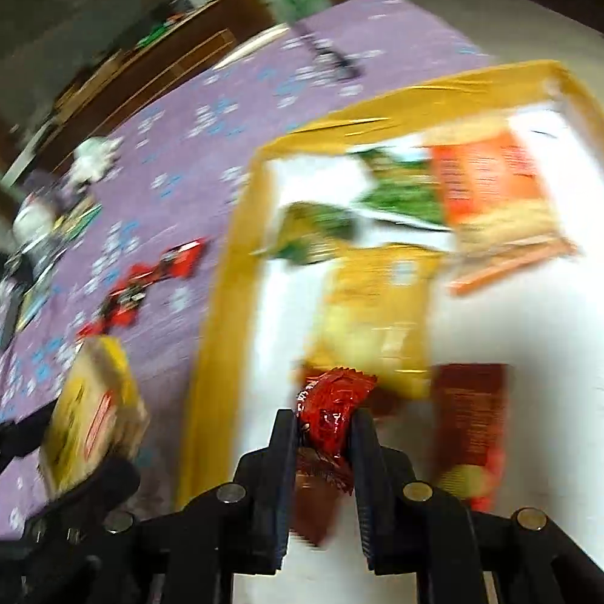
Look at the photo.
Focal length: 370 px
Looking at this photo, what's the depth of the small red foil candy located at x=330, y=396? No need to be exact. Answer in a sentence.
In this image, the depth of the small red foil candy located at x=330, y=396 is roughly 12 centimetres.
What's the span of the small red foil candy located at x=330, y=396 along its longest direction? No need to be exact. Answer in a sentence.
In the real world, the longest dimension of the small red foil candy located at x=330, y=396 is about 3 centimetres.
